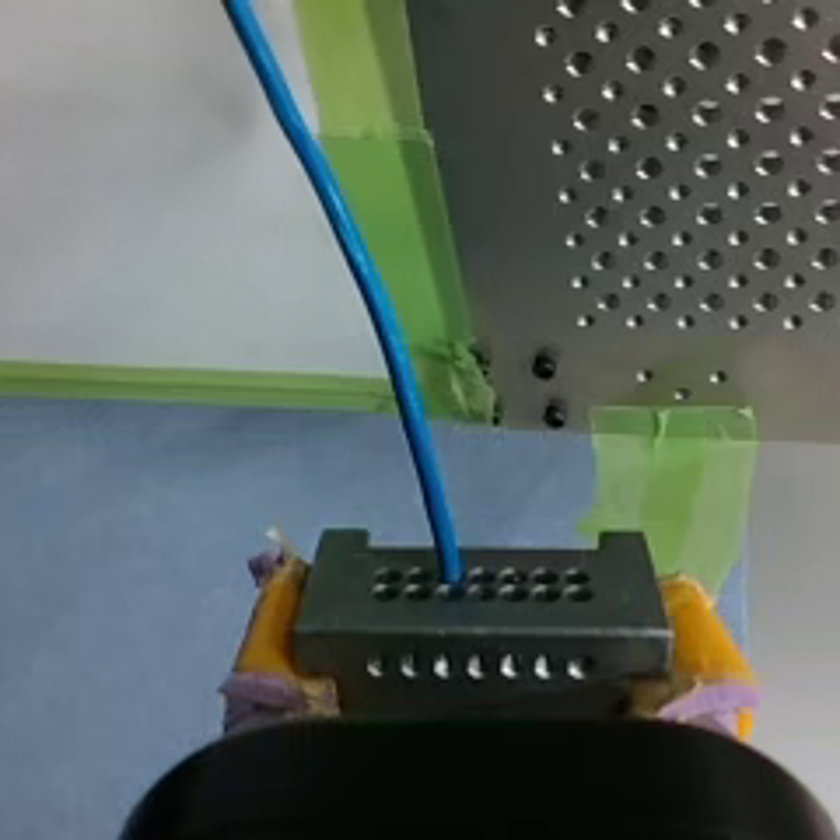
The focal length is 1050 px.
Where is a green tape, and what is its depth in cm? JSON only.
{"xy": [673, 453], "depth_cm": 47.4}
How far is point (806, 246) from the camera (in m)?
0.379
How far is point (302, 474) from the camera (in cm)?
63.3
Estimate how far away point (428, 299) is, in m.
0.440
